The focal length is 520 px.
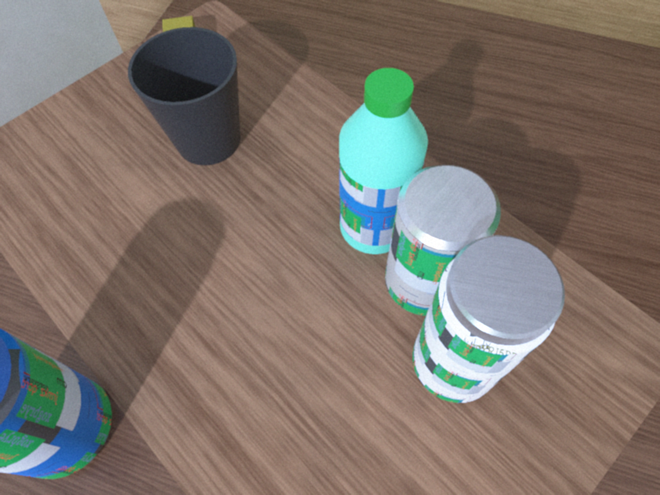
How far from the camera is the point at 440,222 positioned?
1.067 feet

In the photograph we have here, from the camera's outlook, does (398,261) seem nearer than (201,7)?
Yes

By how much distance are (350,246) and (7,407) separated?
0.28 meters

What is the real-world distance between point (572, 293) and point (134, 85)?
0.40 metres

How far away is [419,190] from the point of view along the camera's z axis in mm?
337

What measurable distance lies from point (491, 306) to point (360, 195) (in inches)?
5.68

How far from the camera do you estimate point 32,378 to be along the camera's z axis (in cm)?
28.9

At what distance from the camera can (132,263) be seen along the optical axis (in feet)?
1.49

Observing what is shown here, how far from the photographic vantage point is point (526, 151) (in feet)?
1.65

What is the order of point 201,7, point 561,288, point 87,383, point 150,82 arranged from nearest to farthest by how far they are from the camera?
point 561,288
point 87,383
point 150,82
point 201,7

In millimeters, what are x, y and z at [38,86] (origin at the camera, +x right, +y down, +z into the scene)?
(-426, -235, 757)

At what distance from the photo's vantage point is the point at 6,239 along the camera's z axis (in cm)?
46.7

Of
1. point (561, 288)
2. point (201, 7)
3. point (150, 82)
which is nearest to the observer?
point (561, 288)

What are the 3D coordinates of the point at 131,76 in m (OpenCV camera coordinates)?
(-0.163, -0.141, 0.426)

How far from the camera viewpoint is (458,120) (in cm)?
52.2

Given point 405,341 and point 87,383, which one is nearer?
point 87,383

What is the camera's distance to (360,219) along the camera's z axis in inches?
16.08

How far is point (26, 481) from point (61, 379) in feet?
0.37

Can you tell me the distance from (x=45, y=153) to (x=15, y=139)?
0.04m

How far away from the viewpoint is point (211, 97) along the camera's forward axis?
417mm

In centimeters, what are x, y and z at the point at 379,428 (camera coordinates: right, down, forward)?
(3.7, 13.4, 38.4)

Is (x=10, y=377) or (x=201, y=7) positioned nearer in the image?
(x=10, y=377)

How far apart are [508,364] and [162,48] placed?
1.255 ft
